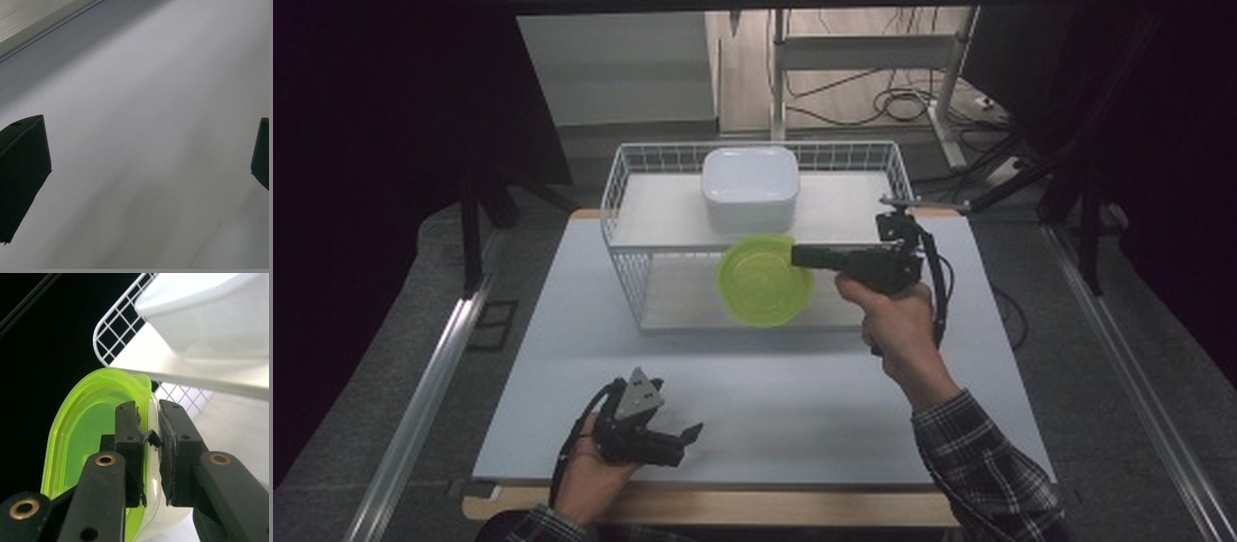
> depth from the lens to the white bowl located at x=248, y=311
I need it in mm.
135 mm.
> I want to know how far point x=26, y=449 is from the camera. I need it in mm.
1110 mm.
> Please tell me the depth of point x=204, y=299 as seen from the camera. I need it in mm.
142 mm.
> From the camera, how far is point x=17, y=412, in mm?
1059 mm.
